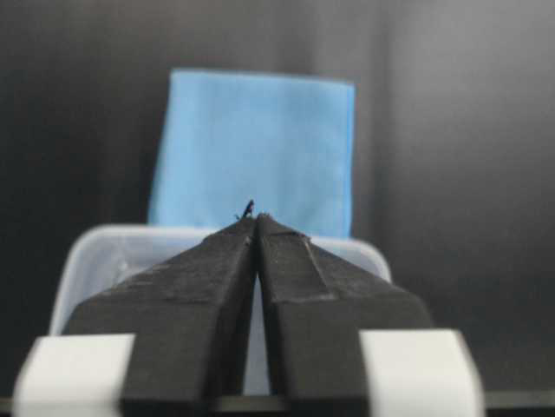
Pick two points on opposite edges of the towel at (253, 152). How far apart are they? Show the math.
True size: about 14.6 cm
Endpoints: (160, 146), (351, 159)
Size in the image = sqrt((351 - 160)^2 + (159 - 146)^2) = 191 px
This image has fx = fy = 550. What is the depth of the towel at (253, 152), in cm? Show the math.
Depth = focal length * true size / size in the image = 550 * 14.6 / 191 = 42.0 cm
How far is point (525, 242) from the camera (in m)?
0.408
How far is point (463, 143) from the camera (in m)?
0.432
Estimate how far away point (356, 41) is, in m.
0.459
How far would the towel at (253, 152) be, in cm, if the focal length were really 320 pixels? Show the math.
Depth = focal length * true size / size in the image = 320 * 14.6 / 191 = 24.5 cm
